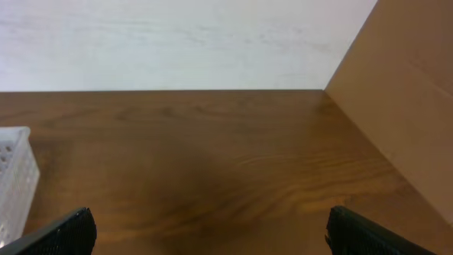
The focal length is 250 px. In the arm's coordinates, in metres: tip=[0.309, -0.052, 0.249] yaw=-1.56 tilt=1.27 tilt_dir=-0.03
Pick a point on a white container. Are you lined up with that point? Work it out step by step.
White container: pixel (0, 165)
Going straight down, the gripper lands: below the picture
Error right in the picture ~ -0.278 m
Error up in the picture ~ 0.189 m
Picture right, in the arm's axes = (cos(yaw), sin(yaw)) = (cos(-1.56), sin(-1.56)) = (0.011, -1.000)
Picture up, in the arm's axes = (-sin(yaw), cos(yaw)) = (1.000, 0.011)
Move = error right * picture right + error up * picture up = -0.278 * (0.011, -1.000) + 0.189 * (1.000, 0.011) = (0.186, 0.280) m
New position = tip + move = (0.309, -0.052) + (0.186, 0.280) = (0.495, 0.228) m
Length of the move = sqrt(0.186**2 + 0.280**2) = 0.336 m
Lined up (within 0.02 m)? 0.336 >= 0.02, so no
